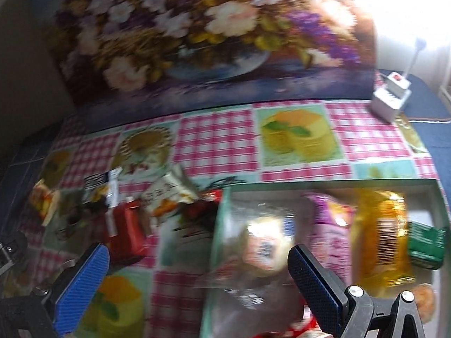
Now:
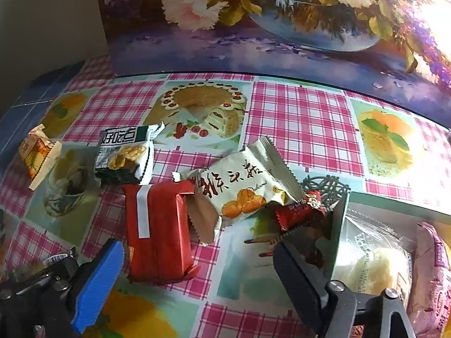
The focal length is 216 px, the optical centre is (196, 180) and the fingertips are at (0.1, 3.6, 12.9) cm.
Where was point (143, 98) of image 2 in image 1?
[108, 148]
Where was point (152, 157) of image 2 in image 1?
[117, 190]
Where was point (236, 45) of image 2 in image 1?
[162, 95]
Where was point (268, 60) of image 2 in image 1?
[187, 99]
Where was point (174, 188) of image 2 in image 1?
[125, 205]
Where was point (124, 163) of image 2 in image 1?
[99, 197]
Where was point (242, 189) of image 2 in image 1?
[163, 199]
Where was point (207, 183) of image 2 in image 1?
[144, 199]
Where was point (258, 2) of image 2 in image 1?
[168, 59]
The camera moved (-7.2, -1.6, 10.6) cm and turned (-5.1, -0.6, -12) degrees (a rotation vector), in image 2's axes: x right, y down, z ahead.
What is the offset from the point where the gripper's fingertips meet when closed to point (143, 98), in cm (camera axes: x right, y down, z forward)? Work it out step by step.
Same point in image 1: (108, 148)
Lens distortion: too large to triangulate
Depth by eye ~ 27.0 cm
Right of the camera ~ -7.2 cm
Down from the camera ~ -11.2 cm
From the fingertips = (right, down, depth) - fingertips = (-7.2, -11.2, 27.0) - (0.1, 3.6, 12.9) = (-7.3, -14.8, 14.1) cm
Between the fingers? no
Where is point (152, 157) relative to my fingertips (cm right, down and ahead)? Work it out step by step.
Same point in image 1: (117, 190)
Lens distortion: too large to triangulate
Depth by eye ~ 19.3 cm
Right of the camera = (x - centre x) * depth / focal length = (152 - 196) * 19.3 / 216 = -3.9 cm
Down from the camera = (y - centre y) * depth / focal length = (157 - 180) * 19.3 / 216 = -2.1 cm
From the fingertips = (right, down, depth) - fingertips = (-3.9, -2.1, 19.3) - (0.1, 3.6, 12.9) = (-4.0, -5.7, 6.4) cm
Between the fingers? no
